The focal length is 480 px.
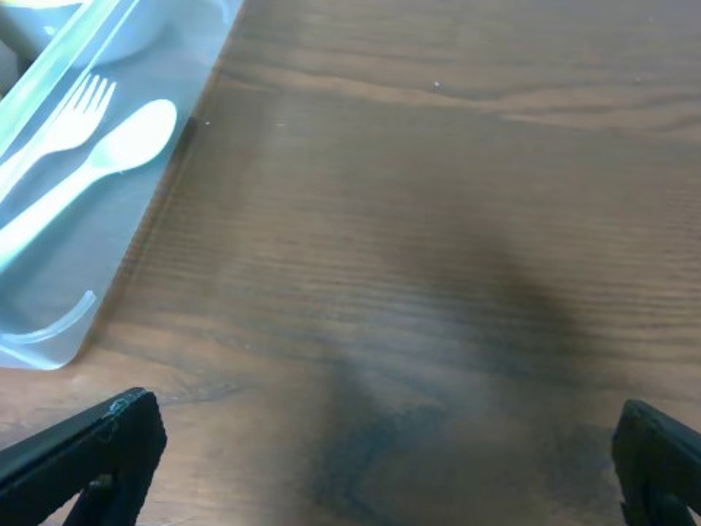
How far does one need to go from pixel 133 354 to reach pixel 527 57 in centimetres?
29.8

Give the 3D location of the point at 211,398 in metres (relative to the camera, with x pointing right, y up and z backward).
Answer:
(-0.056, -0.054, -0.194)

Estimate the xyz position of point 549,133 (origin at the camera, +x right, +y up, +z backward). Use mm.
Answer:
(120, 77, -275)

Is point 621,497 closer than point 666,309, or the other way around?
point 621,497

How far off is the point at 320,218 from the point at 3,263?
141mm

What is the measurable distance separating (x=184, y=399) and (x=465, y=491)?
0.377 ft

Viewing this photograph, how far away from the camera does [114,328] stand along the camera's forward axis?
0.211 m

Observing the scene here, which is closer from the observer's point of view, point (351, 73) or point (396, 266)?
point (396, 266)

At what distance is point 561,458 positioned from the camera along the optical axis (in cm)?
17.9

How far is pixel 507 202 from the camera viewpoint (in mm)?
247

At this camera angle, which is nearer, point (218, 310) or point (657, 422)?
point (657, 422)

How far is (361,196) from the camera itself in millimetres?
250

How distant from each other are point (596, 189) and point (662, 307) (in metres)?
0.074

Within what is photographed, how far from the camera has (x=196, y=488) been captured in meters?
0.176

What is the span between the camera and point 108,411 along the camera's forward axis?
87mm

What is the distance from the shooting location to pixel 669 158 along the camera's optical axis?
26.5cm

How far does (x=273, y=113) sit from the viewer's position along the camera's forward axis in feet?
0.933

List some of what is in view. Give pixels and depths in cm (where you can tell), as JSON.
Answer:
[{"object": "container", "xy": [50, 316], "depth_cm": 21.4}, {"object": "fork", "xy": [50, 139]}]
